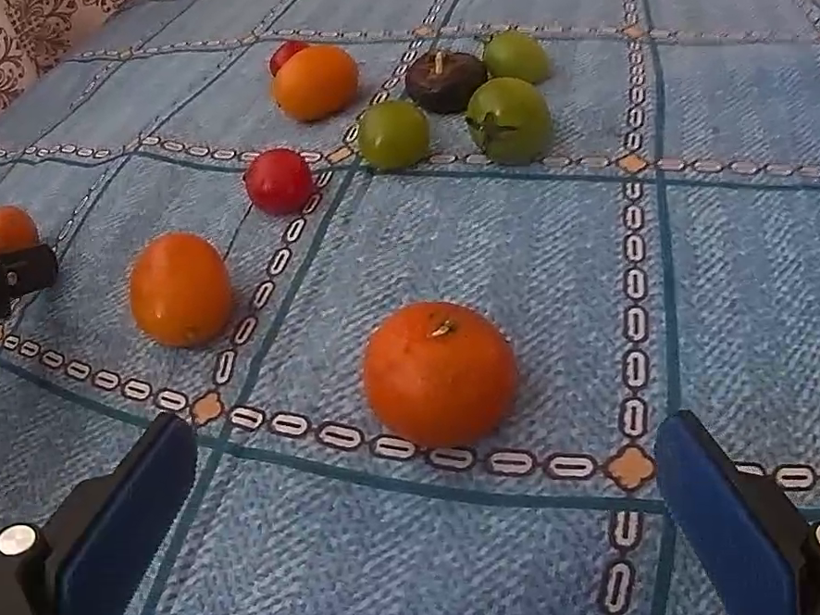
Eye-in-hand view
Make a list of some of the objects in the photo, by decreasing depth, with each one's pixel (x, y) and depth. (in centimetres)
1. orange tomato: [316, 82], 26.0 cm
2. green tomato: [514, 54], 25.6 cm
3. dark brown mushroom: [441, 81], 24.8 cm
4. green tomato: [393, 134], 22.1 cm
5. red cherry tomato: [279, 181], 21.6 cm
6. green tomato: [509, 119], 20.8 cm
7. orange tomato: [180, 294], 16.9 cm
8. orange tomato: [436, 374], 13.0 cm

